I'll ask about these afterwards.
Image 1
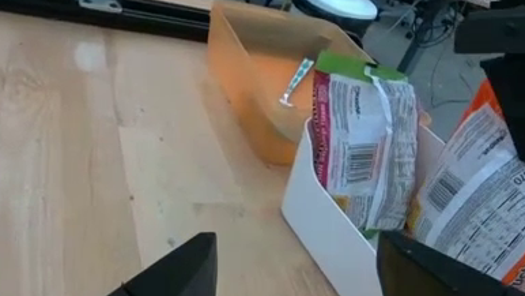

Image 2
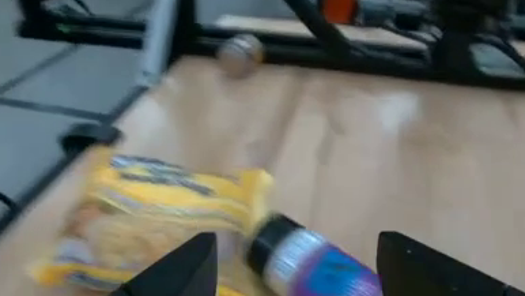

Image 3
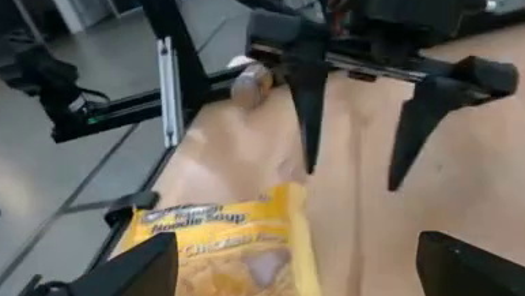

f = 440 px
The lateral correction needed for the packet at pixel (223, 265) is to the left.
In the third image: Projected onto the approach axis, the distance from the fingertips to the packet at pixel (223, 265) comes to 5.8 inches.
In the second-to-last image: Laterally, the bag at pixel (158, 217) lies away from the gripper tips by 2.9 inches to the left.
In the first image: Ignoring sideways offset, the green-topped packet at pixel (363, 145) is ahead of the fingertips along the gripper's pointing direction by 8.7 inches.
